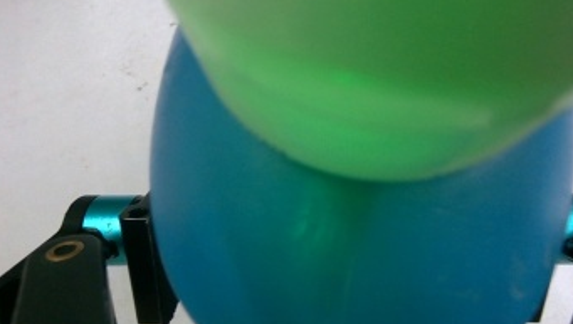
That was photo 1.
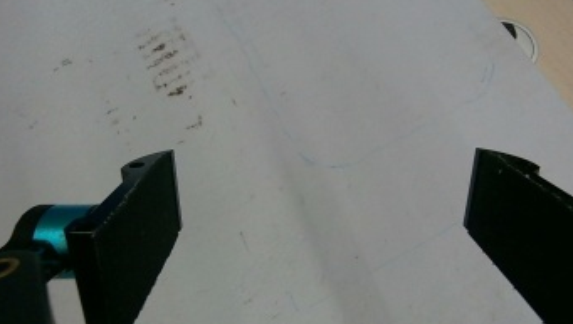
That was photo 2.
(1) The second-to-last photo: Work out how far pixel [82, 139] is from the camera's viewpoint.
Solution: 222 millimeters
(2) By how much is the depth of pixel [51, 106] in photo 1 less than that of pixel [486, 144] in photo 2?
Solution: 39 millimeters
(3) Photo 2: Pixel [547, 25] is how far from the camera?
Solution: 319 millimeters
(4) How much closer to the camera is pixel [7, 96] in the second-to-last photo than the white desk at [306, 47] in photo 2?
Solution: 62 millimeters
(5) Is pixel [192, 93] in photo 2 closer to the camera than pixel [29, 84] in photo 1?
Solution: nope
